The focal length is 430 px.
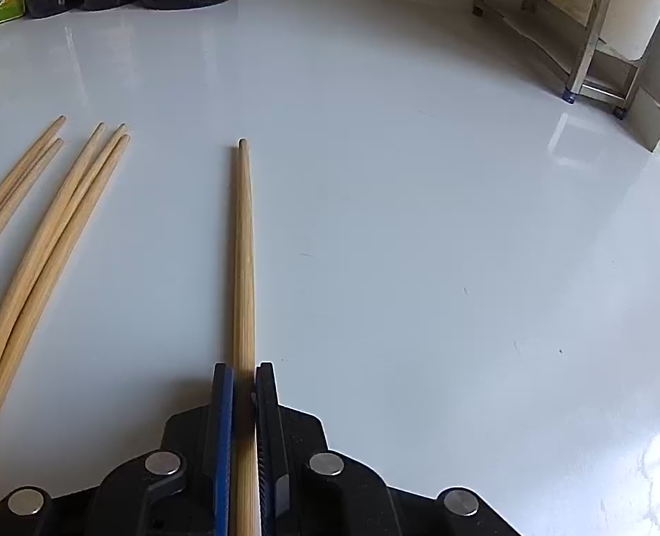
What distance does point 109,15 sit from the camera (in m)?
0.33

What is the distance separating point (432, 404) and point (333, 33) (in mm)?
299

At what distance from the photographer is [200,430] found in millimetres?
86

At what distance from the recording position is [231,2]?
1.172 ft

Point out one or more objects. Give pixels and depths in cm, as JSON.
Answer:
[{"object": "single wooden chopstick", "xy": [242, 251], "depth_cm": 15.6}]

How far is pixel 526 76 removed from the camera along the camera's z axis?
0.33m

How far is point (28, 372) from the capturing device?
0.374 ft

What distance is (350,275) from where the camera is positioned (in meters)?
0.16

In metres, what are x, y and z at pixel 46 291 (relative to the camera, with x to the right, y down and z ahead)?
(-0.102, 0.008, 0.133)

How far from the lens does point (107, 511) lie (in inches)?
2.21

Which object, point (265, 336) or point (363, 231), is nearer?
point (265, 336)

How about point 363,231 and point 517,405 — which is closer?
point 517,405

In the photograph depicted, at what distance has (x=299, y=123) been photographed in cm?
22.1

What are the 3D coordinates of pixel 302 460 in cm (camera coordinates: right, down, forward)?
(-0.4, 3.9, 8.3)

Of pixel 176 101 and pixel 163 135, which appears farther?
pixel 176 101

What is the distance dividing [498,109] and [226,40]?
0.20 m

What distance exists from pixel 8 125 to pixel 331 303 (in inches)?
8.79

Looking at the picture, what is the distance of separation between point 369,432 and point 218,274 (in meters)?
0.08
